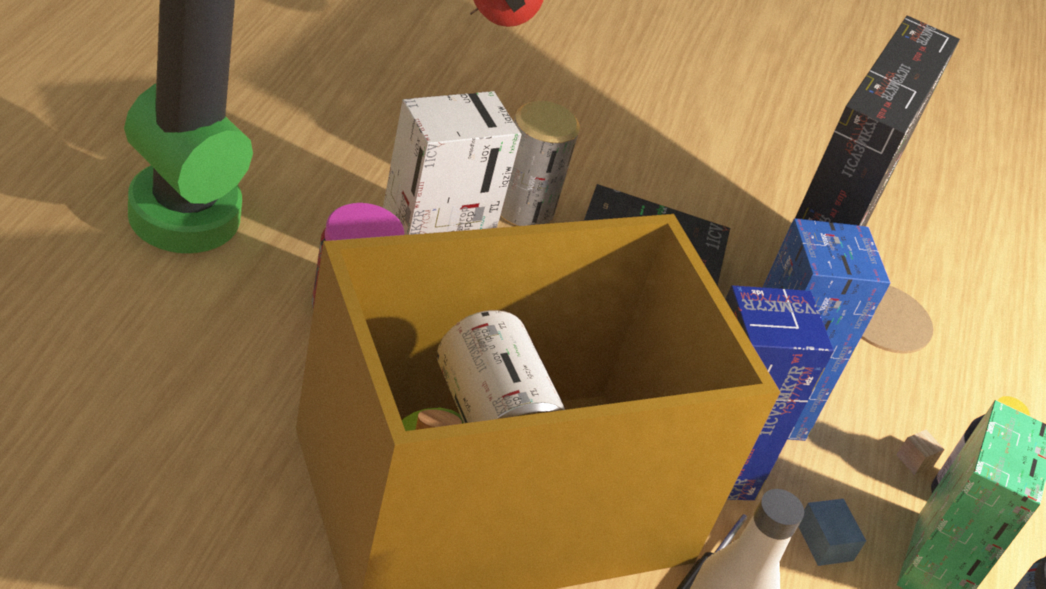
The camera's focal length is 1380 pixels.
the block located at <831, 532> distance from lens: 119.3 cm.
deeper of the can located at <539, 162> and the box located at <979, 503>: The can.
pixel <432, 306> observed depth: 112.1 cm.
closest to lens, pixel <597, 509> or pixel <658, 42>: Pixel <597, 509>.
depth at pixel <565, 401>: 127.7 cm.
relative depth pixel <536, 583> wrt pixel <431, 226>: -19.9 cm.
